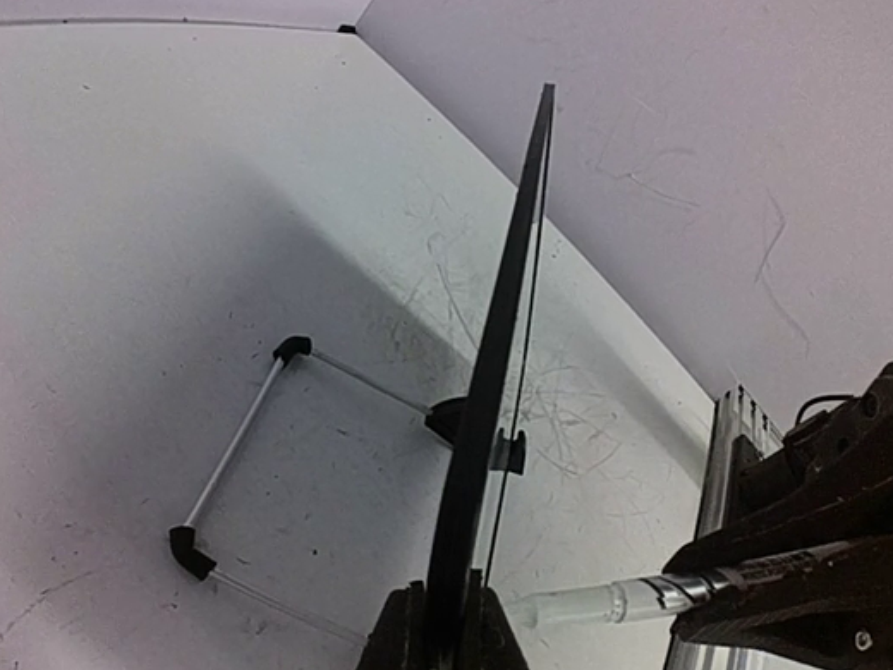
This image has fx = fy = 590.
The Euclidean distance from the gripper fingertips to the thin white rod stand at pixel (x=234, y=449) is 8.5 inches.
